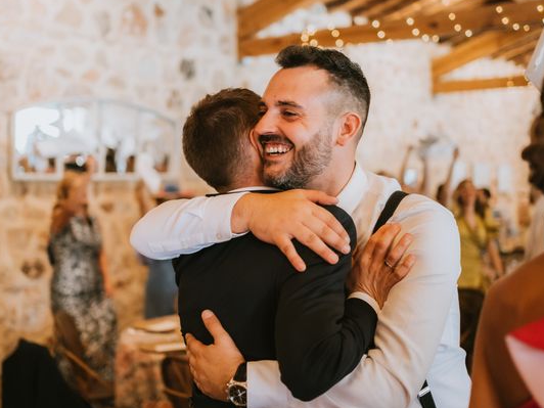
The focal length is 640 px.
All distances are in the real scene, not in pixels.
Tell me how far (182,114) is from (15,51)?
5.24 feet

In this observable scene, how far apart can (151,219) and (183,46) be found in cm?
497

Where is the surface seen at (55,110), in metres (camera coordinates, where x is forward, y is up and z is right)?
(5.04, 0.73, -1.69)

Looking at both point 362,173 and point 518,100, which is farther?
point 518,100

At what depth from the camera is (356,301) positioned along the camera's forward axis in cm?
121

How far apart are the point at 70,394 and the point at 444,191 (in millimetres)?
4009

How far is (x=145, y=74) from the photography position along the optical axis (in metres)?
5.75

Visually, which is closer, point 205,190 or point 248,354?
point 248,354

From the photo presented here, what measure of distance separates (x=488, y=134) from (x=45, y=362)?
10457 mm

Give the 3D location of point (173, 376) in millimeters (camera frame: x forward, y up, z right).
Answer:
(2845, -774, -442)

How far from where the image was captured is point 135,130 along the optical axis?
557 centimetres

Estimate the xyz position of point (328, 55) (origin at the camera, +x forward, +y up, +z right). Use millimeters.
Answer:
(1495, 347, 133)

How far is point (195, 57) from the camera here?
624 cm

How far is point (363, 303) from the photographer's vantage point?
1.20 meters

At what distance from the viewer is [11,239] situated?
487cm

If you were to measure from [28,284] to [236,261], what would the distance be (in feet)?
13.7

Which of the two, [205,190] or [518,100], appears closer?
[205,190]

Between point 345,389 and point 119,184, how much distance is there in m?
4.61

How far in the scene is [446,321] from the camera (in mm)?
1362

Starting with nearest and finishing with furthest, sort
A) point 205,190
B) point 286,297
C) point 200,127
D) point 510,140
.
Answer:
point 286,297 < point 200,127 < point 205,190 < point 510,140

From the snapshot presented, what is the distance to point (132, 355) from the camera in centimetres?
308

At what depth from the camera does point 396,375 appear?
116 centimetres

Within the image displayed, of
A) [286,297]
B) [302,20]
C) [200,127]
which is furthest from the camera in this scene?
[302,20]
